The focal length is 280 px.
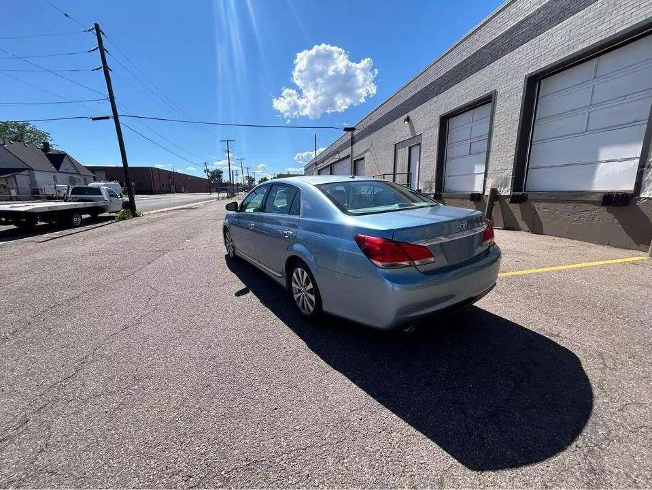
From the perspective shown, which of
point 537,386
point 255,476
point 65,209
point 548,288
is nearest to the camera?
point 255,476

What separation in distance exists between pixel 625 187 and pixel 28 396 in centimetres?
979

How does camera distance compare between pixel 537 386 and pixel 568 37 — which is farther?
pixel 568 37

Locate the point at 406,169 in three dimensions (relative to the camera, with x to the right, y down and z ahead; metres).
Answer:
(4.26, -3.99, 15.12)

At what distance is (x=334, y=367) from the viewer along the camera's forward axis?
7.80 feet

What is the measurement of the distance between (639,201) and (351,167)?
750 inches

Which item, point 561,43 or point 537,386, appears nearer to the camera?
point 537,386

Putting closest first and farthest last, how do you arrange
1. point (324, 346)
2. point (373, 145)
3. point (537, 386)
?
1. point (537, 386)
2. point (324, 346)
3. point (373, 145)

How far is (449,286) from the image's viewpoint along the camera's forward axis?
228 cm

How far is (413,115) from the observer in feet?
45.6

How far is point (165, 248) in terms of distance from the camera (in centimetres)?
718

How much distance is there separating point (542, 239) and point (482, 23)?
7.77 metres

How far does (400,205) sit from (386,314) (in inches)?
50.2

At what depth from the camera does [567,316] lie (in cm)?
308

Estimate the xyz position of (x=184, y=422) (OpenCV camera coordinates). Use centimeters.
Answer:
(-93, 116, 186)

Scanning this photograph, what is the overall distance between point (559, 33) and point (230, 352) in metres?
10.2

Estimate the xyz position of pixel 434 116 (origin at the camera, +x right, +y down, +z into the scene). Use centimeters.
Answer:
(465, -551, 1225)

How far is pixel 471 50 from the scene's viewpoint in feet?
33.2

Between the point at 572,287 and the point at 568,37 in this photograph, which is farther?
the point at 568,37

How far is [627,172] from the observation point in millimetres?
6035

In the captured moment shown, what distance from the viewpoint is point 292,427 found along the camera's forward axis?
180 centimetres

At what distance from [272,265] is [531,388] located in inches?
111

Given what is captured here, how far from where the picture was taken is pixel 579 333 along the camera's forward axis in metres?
2.75
